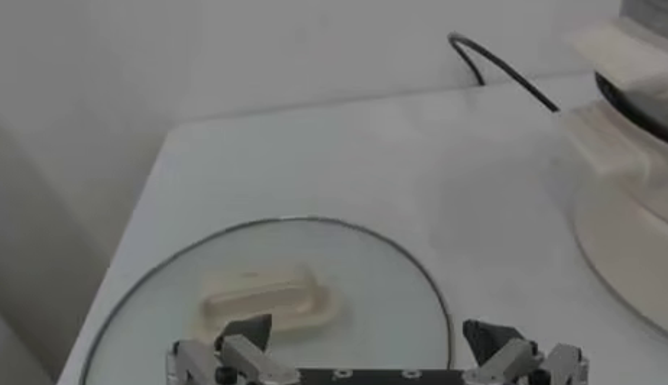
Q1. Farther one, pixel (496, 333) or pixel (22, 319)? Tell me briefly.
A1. Pixel (22, 319), I'd say.

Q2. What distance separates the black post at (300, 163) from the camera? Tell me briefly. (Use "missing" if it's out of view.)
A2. missing

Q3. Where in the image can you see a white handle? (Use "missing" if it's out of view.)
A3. (268, 303)

